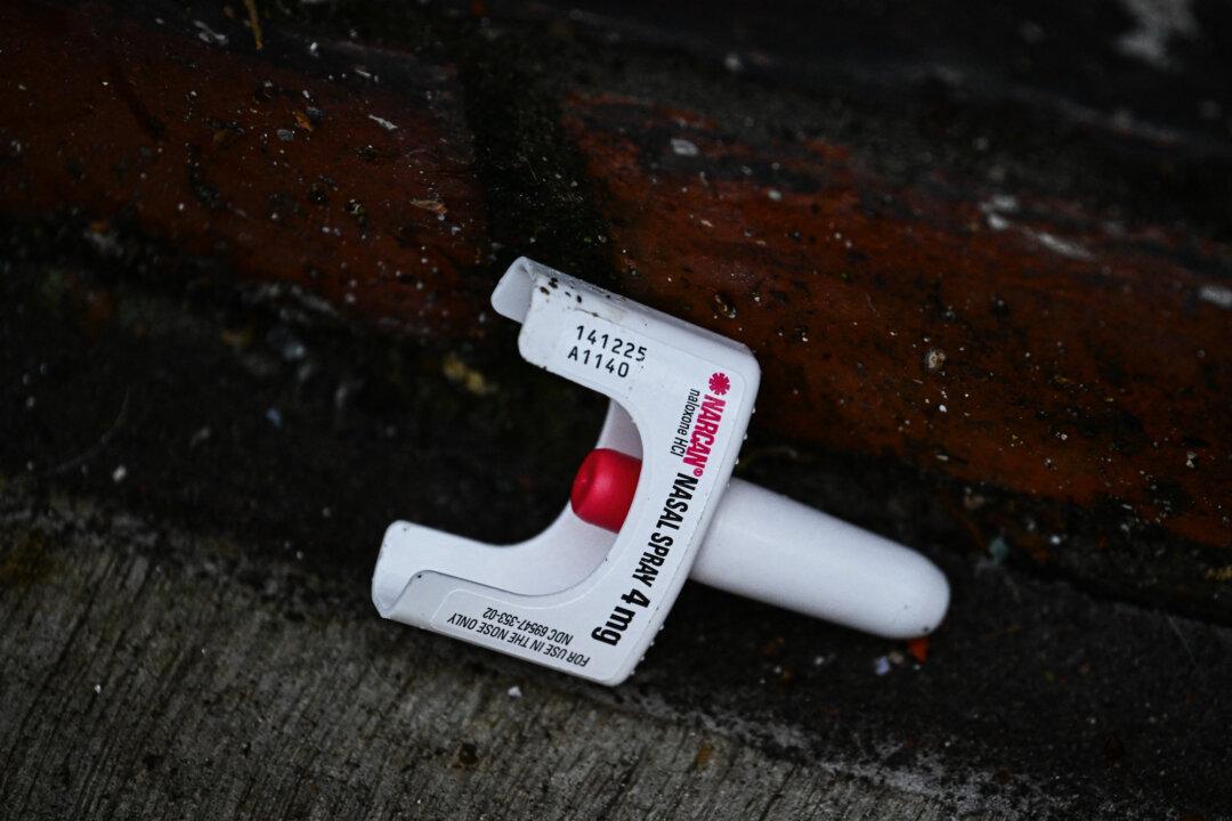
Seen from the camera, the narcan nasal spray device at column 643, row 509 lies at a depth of 14 centimetres.
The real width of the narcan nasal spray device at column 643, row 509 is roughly 4 centimetres.
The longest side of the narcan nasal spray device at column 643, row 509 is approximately 7 centimetres.
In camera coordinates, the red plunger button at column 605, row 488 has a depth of 14 centimetres.
